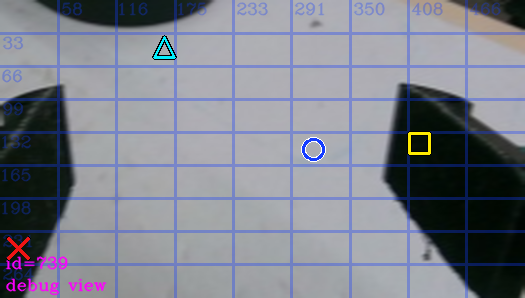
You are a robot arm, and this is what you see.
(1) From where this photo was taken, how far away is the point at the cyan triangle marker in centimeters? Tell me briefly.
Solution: About 29cm.
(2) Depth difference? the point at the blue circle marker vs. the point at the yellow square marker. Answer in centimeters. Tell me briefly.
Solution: About 15cm.
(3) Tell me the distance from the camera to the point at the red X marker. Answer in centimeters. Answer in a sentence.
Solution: The depth is 8cm.
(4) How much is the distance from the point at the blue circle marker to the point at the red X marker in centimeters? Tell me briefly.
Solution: ~19cm
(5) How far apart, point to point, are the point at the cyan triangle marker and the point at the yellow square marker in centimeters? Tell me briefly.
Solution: Estimated: 22cm.
